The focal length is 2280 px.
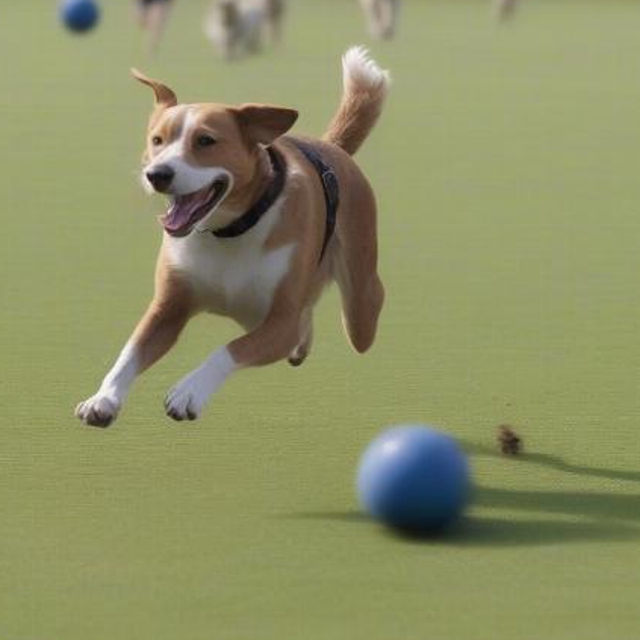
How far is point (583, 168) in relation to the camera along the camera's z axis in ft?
56.4

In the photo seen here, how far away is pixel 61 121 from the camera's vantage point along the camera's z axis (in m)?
20.3

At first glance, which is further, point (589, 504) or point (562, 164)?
point (562, 164)

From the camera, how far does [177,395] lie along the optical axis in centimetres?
674

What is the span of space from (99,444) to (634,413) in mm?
1946

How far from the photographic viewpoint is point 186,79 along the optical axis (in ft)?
80.9

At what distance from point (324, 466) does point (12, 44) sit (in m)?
24.9

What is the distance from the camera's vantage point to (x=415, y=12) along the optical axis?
4527cm

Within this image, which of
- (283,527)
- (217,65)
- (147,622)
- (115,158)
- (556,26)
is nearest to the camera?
(147,622)

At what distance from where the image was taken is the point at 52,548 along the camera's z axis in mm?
6027

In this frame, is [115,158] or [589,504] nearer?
[589,504]

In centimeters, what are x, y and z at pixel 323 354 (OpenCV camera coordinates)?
(1, 14, 928)

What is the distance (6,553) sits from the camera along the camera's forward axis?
5.98 m

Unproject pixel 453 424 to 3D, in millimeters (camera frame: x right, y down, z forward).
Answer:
(457, 359, 7850)

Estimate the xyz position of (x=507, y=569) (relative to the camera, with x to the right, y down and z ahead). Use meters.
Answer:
(0.48, 0.64, 5.88)

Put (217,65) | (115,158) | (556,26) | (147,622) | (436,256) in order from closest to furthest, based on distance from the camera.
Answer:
(147,622) < (436,256) < (115,158) < (217,65) < (556,26)

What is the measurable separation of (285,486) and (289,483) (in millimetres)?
45

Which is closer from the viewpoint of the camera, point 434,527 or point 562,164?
point 434,527

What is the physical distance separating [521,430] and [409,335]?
2.04 metres

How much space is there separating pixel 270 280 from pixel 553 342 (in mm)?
2777

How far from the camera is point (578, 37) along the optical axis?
37.0 meters

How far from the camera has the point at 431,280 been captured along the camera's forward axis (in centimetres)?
1138

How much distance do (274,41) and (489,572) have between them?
90.4 feet
